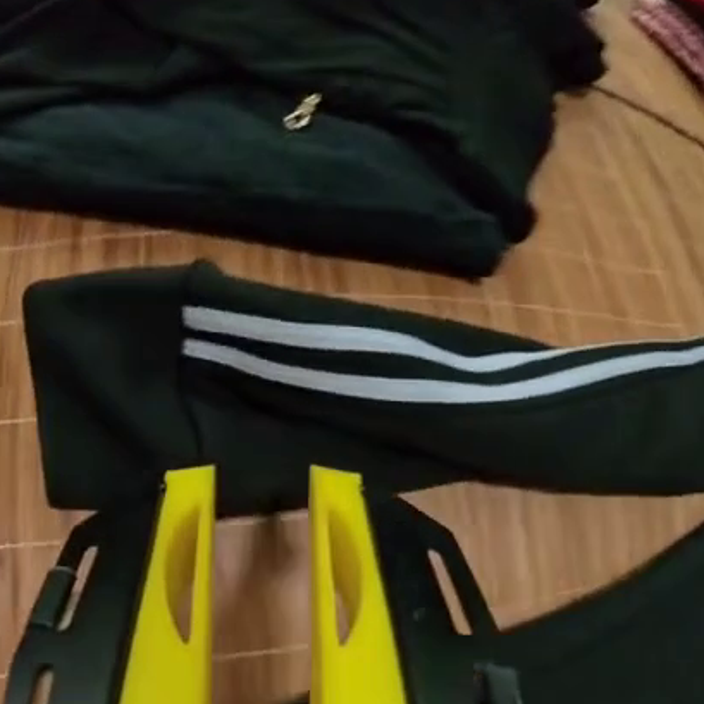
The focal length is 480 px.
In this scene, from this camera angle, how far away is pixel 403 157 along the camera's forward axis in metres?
0.334

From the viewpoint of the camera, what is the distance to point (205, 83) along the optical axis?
0.329 metres

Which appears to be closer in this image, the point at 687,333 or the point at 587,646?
the point at 587,646

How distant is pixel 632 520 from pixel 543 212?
0.861 feet

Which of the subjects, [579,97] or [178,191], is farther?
[579,97]

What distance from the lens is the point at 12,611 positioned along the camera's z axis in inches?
7.08

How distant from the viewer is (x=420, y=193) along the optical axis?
1.062ft

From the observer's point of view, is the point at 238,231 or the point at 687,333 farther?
the point at 687,333

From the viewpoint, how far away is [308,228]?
0.315m

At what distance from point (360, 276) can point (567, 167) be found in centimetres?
29.2

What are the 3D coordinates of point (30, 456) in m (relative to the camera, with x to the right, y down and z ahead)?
(-0.172, 0.049, 0.219)

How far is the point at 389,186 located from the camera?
1.041 feet

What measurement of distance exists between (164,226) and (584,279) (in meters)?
0.331

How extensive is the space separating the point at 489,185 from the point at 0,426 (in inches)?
13.97

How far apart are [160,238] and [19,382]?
0.126 m

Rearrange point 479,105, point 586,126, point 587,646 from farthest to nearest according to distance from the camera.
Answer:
1. point 586,126
2. point 479,105
3. point 587,646

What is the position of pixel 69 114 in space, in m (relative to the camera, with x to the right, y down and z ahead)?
(-0.179, -0.174, 0.285)

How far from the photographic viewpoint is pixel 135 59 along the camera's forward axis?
0.312 m

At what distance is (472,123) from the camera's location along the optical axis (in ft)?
1.188

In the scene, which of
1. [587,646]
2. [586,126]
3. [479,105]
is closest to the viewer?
[587,646]

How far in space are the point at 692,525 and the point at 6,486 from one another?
0.493 metres

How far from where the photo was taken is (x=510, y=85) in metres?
0.414

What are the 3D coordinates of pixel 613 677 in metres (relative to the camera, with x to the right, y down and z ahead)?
(0.188, 0.199, 0.254)
